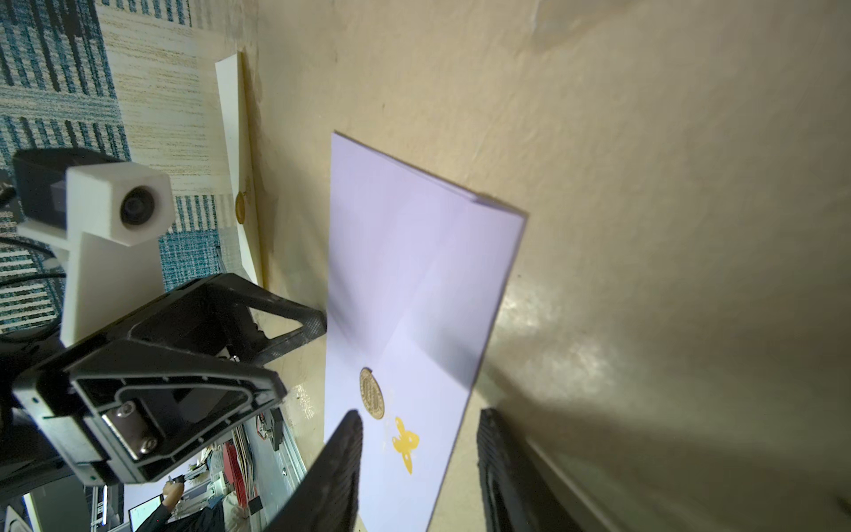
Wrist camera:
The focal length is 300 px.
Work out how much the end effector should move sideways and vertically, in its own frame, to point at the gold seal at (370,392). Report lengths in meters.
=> 0.028 m left and 0.042 m down
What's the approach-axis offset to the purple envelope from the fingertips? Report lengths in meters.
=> 0.037 m
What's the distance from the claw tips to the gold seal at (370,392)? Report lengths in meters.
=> 0.073 m
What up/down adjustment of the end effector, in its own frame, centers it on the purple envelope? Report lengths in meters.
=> 0.046 m up
